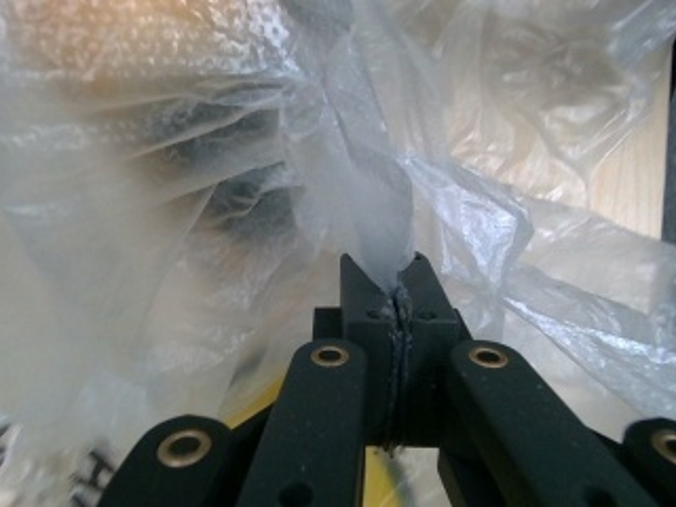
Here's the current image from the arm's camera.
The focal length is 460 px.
What distance is the spot at pixel [522, 451] from the camera at?
The distance between the lens and the spot at pixel [522, 451] is 5.2 centimetres.
Estimate the distance between the camera and the spot at pixel [560, 368].
In this image, the depth of the spot at pixel [560, 368] is roughly 18.4 centimetres.
Based on this photo, what's the distance between the spot at pixel [560, 368] and the spot at pixel [527, 288]?
A string stretched from the spot at pixel [560, 368] to the spot at pixel [527, 288] would measure 3.5 centimetres.
So is the spot at pixel [527, 288] further from the camera than 12 centimetres, would you say? (yes/no)
yes
How far from the camera would you say the spot at pixel [243, 100] is?
The estimated depth of the spot at pixel [243, 100] from the camera is 17.6 centimetres.
The spot at pixel [243, 100] is how far from the spot at pixel [550, 366]?
A string stretched from the spot at pixel [550, 366] to the spot at pixel [243, 100] would measure 16.1 centimetres.
Estimate, in the real 3D scene, the distance from the spot at pixel [522, 451] to the spot at pixel [41, 159].
The straight-line distance between the spot at pixel [522, 451] and the spot at pixel [41, 159] is 20.4 centimetres.
Checking: how far is the spot at pixel [550, 366] from my camera right now?
The camera is separated from the spot at pixel [550, 366] by 18.4 centimetres.
